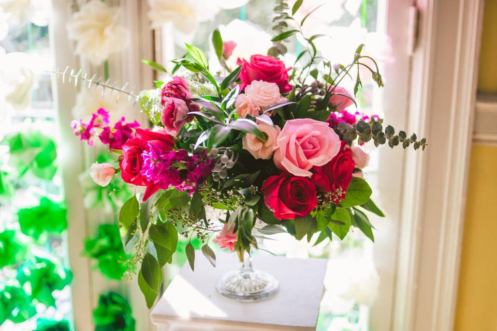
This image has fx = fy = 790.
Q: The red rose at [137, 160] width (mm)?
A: Roughly 85 millimeters
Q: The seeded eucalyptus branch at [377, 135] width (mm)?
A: Roughly 40 millimeters
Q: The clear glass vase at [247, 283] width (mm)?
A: Roughly 113 millimeters
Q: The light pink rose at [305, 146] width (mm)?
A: Roughly 98 millimeters
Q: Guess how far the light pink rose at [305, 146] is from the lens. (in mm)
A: Roughly 1152 millimeters
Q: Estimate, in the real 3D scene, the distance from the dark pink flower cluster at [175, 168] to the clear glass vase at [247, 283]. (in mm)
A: Roughly 335 millimeters
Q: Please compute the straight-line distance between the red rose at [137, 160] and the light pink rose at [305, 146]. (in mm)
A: Roughly 250 millimeters
